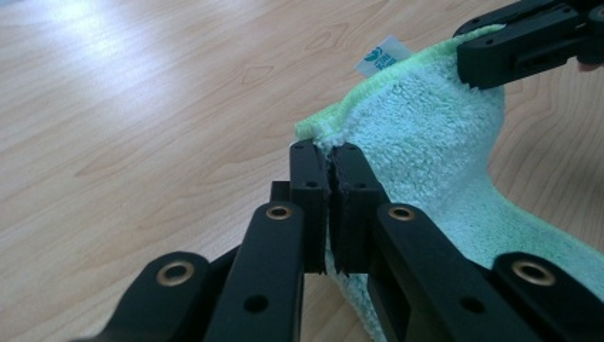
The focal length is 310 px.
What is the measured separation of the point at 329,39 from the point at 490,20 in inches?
6.82

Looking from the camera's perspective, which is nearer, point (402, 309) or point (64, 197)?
point (402, 309)

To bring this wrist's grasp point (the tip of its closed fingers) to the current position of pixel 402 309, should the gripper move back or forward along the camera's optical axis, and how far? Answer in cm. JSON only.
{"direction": "back", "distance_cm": 4.1}

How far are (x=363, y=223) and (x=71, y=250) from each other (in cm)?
15.7

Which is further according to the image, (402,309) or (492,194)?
(492,194)

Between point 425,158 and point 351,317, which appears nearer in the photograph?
point 425,158

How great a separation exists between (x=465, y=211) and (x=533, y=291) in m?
0.138

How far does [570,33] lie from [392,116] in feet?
0.258

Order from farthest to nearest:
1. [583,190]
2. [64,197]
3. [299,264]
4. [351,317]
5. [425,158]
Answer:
[583,190], [64,197], [351,317], [425,158], [299,264]

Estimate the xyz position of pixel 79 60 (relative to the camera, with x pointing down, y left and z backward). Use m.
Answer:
(-0.086, 0.173, -0.238)

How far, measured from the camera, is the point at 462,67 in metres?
0.126

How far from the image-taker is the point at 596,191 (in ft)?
0.672

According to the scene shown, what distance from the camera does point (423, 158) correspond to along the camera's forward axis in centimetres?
11.6

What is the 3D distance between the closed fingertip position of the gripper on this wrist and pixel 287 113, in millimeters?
122

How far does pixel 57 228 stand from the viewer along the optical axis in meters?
0.163

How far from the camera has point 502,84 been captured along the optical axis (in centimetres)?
13.0

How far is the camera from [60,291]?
0.147 metres

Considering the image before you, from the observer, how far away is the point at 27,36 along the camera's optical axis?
249mm

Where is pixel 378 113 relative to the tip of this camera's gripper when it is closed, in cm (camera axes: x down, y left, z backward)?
(-1.6, -2.3, -0.4)

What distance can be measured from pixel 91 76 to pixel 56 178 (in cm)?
9.1

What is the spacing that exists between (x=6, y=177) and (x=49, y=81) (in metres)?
0.083

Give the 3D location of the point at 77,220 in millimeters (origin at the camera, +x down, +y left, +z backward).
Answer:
(27, 122, -167)

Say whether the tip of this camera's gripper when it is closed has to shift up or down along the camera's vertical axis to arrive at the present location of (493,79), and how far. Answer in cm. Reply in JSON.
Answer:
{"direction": "up", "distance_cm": 3.3}

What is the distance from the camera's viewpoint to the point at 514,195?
19.8cm

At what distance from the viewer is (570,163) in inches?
8.56

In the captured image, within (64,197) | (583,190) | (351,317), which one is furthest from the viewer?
(583,190)

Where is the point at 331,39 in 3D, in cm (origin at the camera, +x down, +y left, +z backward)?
(-11.9, -2.6, -27.9)
